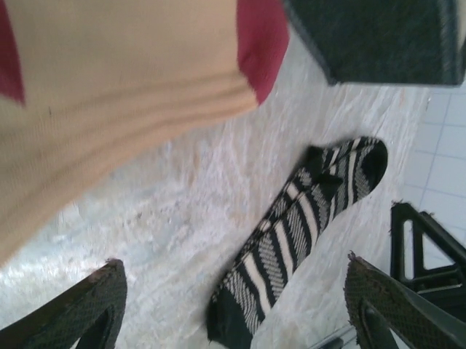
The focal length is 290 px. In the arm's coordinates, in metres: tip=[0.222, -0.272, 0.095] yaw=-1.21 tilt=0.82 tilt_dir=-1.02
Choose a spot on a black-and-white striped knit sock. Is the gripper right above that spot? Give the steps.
Black-and-white striped knit sock: at (251, 287)
Spot straight below the gripper: (117, 200)
Offset right in the image ~ 0.098 m
Offset up in the image ~ -0.112 m
Image right, in the arm's axes = (cos(yaw), sin(yaw)) = (cos(-1.21), sin(-1.21)) = (0.353, -0.936)
Image up, in the arm's axes = (-sin(yaw), cos(yaw)) = (0.936, 0.353)
Move = offset right * image right + offset up * image up = 0.098 * (0.353, -0.936) + (-0.112) * (0.936, 0.353) = (-0.070, -0.131) m
Target = tip + move = (0.222, -0.272) + (-0.070, -0.131) = (0.152, -0.403) m
Length of the move = sqrt((-0.070)**2 + (-0.131)**2) = 0.149 m
Lined up (within 0.02 m)? 0.149 >= 0.02, so no
